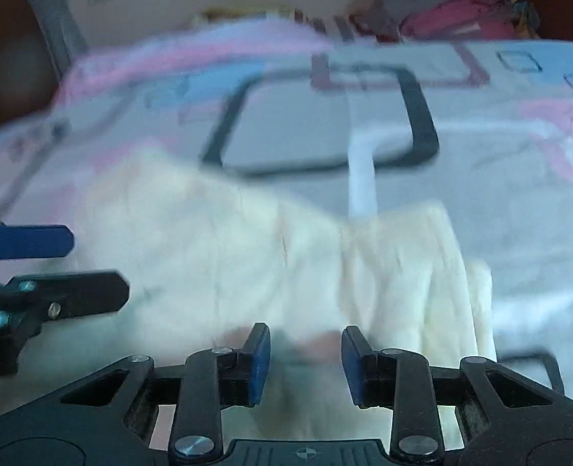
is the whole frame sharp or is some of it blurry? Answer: It's soft overall, and the background at the top is clearly blurry.
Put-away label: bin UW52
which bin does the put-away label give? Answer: The label gives bin UW52.
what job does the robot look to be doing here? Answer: Handling or folding fabric
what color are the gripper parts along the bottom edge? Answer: They're mostly black, with some dark blue on the inner tips.
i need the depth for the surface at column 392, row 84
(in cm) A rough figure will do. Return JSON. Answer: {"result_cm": 46}
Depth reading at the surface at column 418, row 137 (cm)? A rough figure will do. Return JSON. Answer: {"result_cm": 38}
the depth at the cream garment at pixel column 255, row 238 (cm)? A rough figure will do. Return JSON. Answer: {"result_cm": 16}
